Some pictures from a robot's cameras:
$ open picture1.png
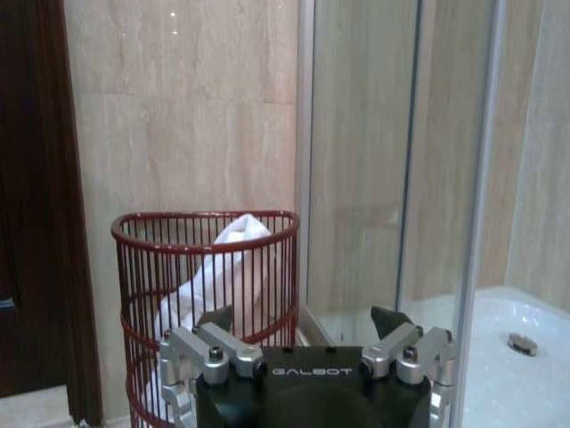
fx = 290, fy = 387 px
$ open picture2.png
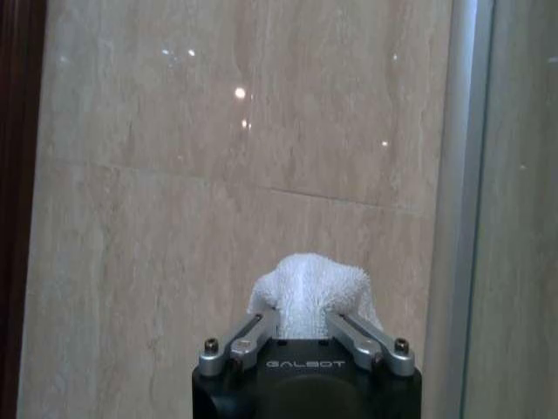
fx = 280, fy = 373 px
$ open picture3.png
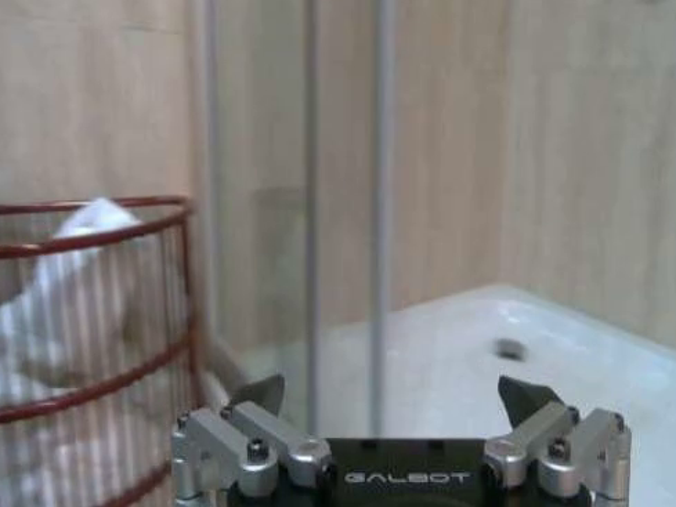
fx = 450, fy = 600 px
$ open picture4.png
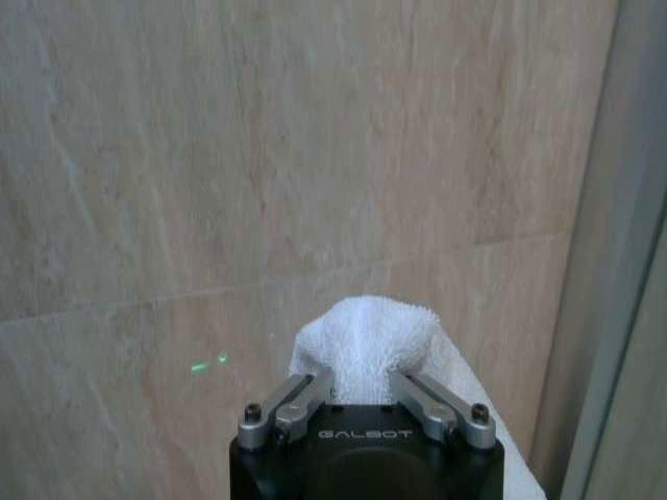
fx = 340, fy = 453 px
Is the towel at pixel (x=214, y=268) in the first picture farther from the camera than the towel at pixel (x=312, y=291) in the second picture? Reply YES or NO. YES.
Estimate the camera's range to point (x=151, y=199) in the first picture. 65.8 cm.
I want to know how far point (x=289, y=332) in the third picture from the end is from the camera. 15.6 cm.
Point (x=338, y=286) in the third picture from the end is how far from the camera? 16.9 cm.
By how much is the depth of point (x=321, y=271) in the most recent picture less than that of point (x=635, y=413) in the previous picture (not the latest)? 52.5 cm.
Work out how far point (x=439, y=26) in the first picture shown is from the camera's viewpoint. 35.6 cm.
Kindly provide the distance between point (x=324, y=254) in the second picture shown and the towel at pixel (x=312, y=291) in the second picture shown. 19.7 cm.
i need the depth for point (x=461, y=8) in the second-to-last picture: 104.8 cm.
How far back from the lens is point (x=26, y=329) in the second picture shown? 33.1 cm.
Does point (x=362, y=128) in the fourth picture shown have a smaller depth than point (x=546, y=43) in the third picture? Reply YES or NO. YES.
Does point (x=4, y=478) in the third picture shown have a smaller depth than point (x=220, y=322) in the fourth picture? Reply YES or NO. NO.
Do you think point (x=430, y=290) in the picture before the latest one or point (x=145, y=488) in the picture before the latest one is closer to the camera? Point (x=145, y=488) in the picture before the latest one.
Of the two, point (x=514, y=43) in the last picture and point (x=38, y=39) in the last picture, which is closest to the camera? Point (x=38, y=39) in the last picture.
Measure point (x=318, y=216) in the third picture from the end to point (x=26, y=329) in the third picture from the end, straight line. 36.2 cm.
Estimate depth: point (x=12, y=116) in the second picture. 31.3 cm.
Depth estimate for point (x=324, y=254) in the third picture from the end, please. 35.9 cm.
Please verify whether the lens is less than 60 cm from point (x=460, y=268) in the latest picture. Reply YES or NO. YES.
